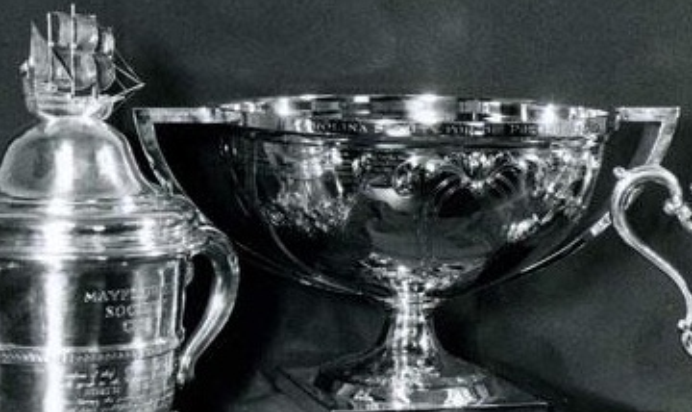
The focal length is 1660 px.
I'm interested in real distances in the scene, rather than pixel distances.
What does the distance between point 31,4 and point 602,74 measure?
63cm

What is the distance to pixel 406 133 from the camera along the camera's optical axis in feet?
4.88

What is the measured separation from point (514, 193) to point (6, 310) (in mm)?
479

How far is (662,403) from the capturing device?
186cm

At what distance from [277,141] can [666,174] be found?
367 mm

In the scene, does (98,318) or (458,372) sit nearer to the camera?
(98,318)

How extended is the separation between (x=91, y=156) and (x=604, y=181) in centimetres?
71

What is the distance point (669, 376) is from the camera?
187cm

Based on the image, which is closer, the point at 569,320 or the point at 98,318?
the point at 98,318

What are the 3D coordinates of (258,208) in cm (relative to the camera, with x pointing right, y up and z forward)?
(-8, 0, 160)

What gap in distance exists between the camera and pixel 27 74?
142cm

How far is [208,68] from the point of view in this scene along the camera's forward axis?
5.82ft

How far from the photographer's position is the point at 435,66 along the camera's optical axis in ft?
5.99

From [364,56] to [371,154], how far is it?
33 cm

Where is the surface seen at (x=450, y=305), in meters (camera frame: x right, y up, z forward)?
(0.12, -0.11, 1.86)

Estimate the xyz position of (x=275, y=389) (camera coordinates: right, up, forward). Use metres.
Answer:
(-0.07, -0.19, 1.68)

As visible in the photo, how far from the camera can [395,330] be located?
1.64 metres

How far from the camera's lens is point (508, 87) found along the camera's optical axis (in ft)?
6.05

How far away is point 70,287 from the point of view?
1354mm

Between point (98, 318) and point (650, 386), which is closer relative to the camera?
point (98, 318)

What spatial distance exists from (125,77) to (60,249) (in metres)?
0.41
